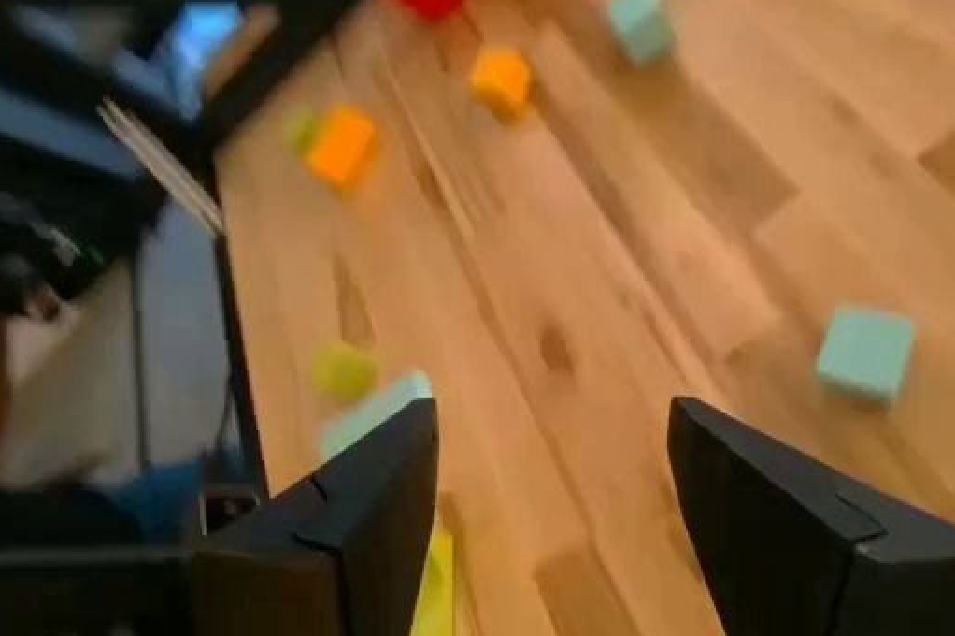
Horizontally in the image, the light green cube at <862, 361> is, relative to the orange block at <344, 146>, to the right.
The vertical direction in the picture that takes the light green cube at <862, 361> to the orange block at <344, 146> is up.
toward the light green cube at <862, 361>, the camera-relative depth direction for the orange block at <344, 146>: closer
